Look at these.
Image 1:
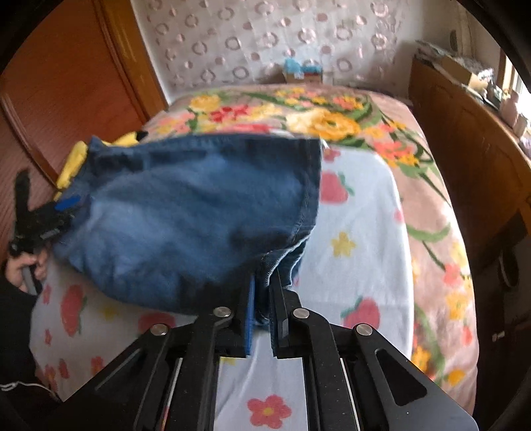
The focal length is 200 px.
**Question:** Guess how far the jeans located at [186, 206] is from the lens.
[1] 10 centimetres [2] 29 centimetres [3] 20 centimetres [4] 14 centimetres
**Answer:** 3

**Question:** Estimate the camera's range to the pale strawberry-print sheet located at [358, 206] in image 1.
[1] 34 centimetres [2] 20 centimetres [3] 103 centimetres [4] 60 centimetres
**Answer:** 2

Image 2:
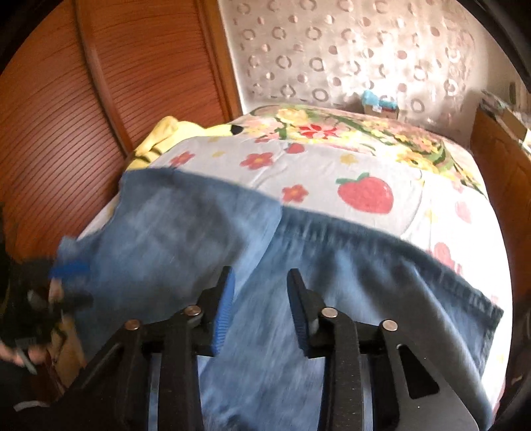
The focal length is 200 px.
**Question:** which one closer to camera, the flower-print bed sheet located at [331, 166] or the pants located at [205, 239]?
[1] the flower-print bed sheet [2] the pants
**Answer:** 2

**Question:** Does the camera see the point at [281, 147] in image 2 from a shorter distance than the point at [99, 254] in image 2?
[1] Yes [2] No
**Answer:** 2

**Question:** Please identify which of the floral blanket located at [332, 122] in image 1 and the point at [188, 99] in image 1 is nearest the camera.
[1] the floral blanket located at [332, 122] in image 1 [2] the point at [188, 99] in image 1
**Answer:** 1

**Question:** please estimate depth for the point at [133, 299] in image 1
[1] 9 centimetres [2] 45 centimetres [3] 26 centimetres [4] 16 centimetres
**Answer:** 4

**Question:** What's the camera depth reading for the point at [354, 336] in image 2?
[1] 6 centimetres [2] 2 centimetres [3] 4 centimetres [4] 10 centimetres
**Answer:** 1

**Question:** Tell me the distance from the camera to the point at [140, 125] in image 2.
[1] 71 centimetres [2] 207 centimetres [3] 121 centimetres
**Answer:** 1

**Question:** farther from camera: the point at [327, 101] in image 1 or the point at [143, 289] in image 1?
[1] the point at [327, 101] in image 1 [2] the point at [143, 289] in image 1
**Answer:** 1

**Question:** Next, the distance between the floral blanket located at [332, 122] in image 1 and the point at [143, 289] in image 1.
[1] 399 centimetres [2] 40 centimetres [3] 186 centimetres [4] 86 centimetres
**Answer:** 4

